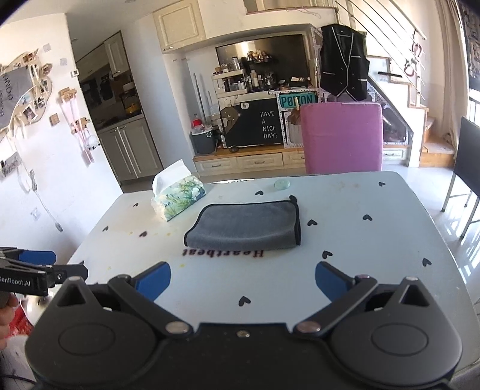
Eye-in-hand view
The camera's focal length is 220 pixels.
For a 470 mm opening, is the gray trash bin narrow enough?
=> yes
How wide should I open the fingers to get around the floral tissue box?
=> 95 mm
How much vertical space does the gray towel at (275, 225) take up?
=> 37 mm
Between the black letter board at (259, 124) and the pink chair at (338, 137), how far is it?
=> 807 mm
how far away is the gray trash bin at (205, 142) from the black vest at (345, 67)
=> 1641 mm
